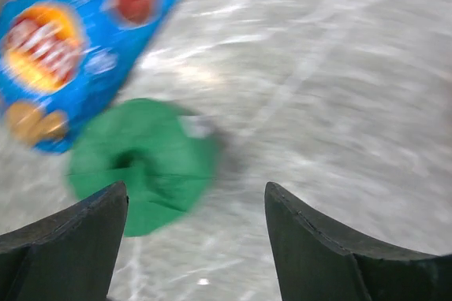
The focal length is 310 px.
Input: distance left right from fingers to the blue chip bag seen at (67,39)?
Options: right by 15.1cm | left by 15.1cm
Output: left by 15.1cm
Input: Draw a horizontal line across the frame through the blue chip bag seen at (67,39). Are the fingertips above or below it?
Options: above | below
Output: below
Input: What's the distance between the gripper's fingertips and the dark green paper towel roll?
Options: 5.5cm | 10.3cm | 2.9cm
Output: 10.3cm
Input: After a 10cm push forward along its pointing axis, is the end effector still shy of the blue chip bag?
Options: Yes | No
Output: Yes
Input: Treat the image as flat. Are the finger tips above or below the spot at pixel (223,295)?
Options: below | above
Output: above
